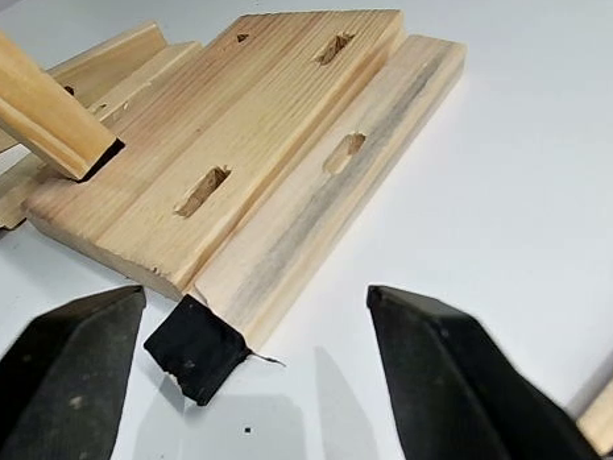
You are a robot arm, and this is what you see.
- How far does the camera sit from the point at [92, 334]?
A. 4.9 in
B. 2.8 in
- B.
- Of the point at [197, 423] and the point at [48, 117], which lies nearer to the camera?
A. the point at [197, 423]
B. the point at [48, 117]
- A.
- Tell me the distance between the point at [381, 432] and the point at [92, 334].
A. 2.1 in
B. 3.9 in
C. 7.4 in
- B.
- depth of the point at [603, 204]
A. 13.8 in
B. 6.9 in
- B.
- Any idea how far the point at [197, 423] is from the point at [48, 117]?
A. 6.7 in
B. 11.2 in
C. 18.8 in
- A.
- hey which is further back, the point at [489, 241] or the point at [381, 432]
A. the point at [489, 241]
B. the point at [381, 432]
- A.
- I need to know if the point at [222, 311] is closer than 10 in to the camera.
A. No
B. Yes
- B.
